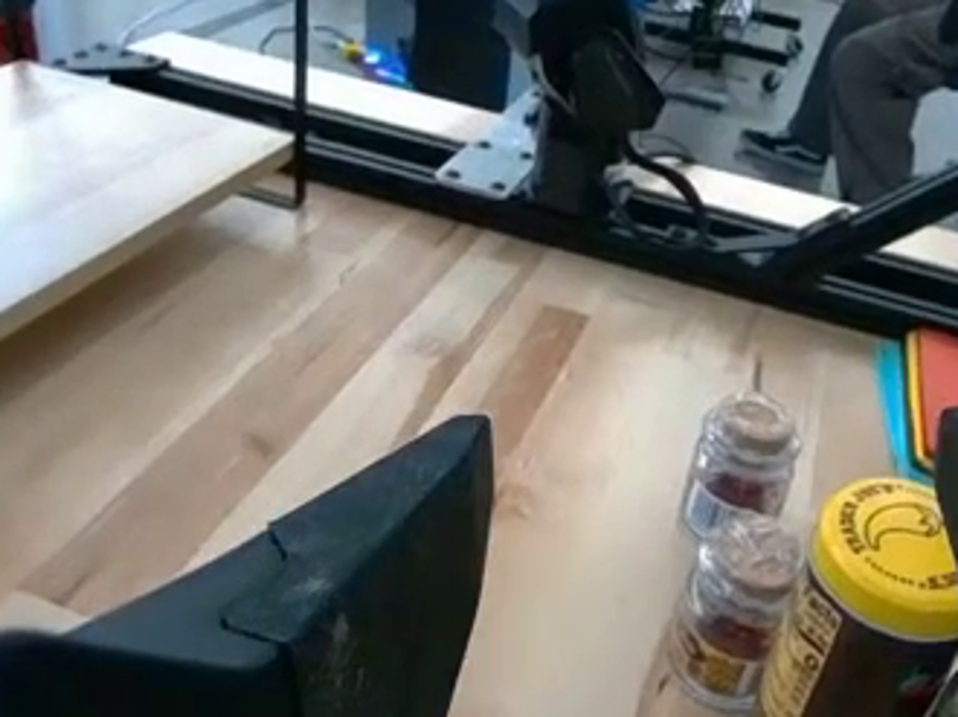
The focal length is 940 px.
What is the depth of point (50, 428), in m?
0.388
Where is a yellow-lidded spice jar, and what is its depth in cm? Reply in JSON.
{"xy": [881, 616], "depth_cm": 24.4}
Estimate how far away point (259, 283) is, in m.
0.501
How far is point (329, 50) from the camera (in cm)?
285.6
